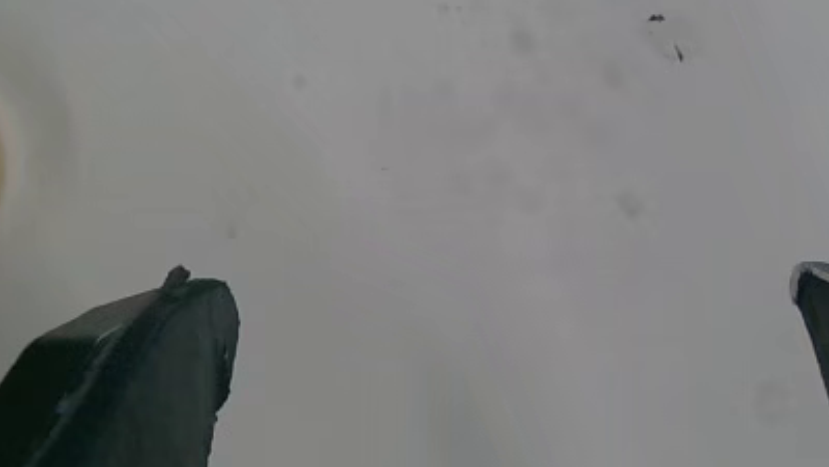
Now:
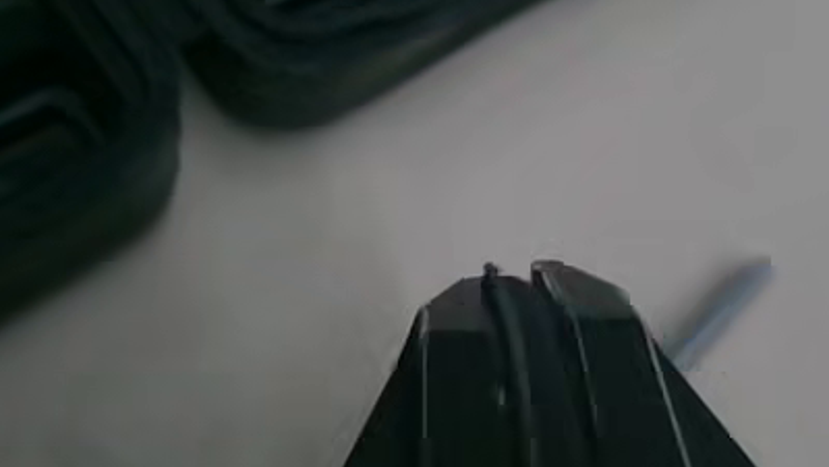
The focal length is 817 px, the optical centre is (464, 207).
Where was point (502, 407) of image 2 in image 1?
on the gripper
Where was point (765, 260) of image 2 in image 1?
out of view
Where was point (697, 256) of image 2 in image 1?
out of view
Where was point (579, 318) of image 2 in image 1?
on the gripper
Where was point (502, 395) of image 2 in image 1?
on the gripper
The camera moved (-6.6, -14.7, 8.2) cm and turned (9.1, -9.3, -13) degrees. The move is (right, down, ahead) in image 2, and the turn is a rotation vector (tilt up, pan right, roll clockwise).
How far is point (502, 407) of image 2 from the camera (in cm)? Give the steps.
Same point in image 1: it moves with the camera, so can't triangulate
Depth ≈ 6.5 cm
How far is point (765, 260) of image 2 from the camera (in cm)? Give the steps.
Same point in image 1: out of view, so can't triangulate
Depth ≈ 16.5 cm
